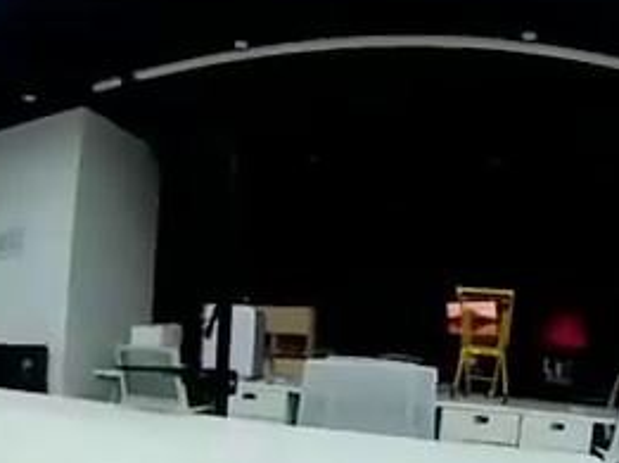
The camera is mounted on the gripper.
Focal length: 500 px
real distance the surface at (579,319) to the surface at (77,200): 3.68 m
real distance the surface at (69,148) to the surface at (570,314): 3.74 m
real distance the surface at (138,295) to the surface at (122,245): 0.42 m
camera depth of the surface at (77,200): 2.93 m
